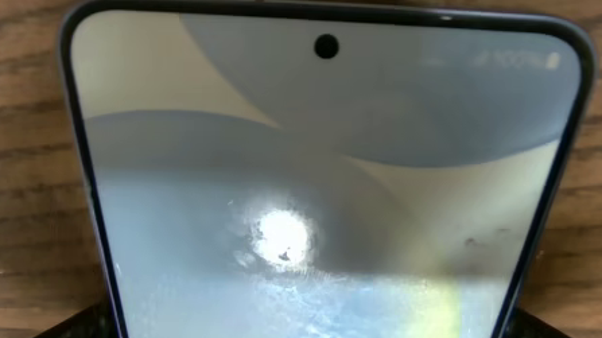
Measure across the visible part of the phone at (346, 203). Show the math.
True span ≈ 8.0 cm
Edge pixels: (89, 203), (550, 203)
Apparent span = 550 - 89 = 461 px
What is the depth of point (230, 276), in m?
0.082
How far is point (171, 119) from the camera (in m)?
0.068
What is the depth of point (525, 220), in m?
0.076
